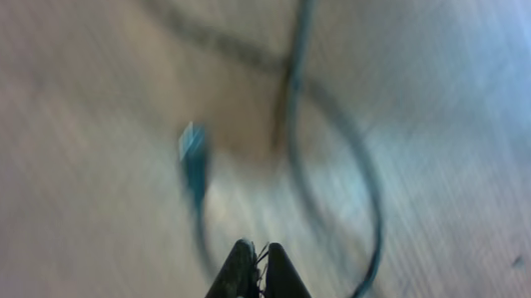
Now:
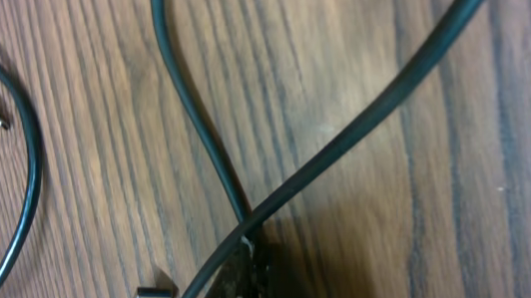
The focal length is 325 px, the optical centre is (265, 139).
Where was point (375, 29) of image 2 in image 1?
[157, 52]
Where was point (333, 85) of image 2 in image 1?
[145, 82]
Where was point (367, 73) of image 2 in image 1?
[159, 74]
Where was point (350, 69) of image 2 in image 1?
[151, 73]
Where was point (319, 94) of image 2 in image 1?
[140, 88]
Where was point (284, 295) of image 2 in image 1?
on the gripper
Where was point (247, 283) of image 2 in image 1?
on the gripper
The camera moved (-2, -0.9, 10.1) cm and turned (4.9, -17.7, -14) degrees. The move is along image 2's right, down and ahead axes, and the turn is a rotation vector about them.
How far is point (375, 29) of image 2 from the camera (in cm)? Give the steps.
Match in image 1: (157, 52)
Lens distortion: small
Corrected for the turn = (157, 52) rotated by (-4.9, 17.7, 14) degrees = (280, 74)
Shift in x = 280 - 375 = -95 px
Pixels from centre = 280 - 265 = 15 px
Depth = (focal length * move right - pixels from centre * move ahead) / shift = (325 * (-2) - 15 * 10.1) / (-95) = (-650 - 151.5) / (-95) = -801.5 / (-95) = 8.4 cm
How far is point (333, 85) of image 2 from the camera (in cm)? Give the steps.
Match in image 1: (145, 82)
Lens distortion: small
Corrected for the turn = (145, 82) rotated by (-4.9, 17.7, 14) degrees = (263, 99)
Shift in x = 263 - 333 = -70 px
Pixels from centre = 263 - 265 = -2 px
Depth = (focal length * move right - pixels from centre * move ahead) / shift = (325 * (-2) - (-2) * 10.1) / (-70) = (-650 - (-20.2)) / (-70) = -629.8 / (-70) = 9.0 cm
